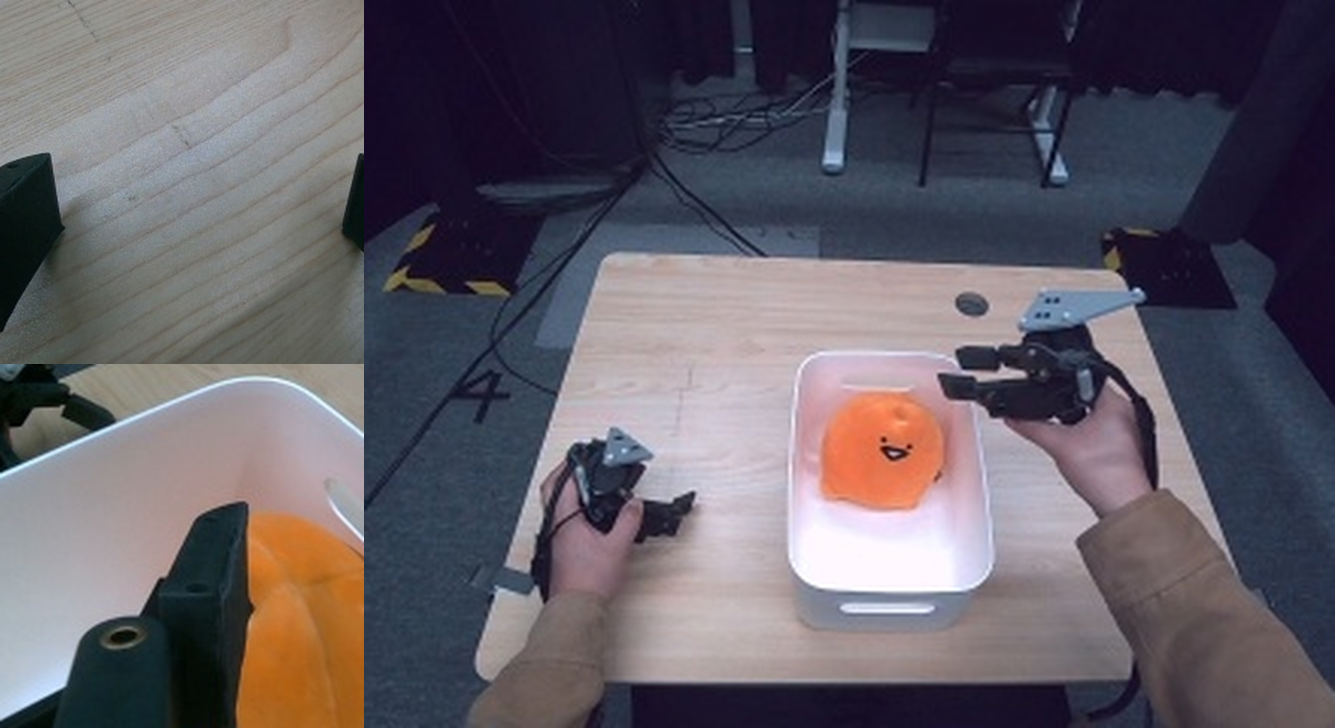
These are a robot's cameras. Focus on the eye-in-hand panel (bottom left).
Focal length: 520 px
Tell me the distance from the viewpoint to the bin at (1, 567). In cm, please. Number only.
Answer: 26
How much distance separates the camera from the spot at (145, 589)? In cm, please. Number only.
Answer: 31
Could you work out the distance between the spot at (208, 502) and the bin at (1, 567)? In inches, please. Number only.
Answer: 4
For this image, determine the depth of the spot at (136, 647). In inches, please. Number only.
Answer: 3
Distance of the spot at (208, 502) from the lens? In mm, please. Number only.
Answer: 283
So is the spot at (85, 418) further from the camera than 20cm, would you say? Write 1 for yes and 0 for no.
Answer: 1
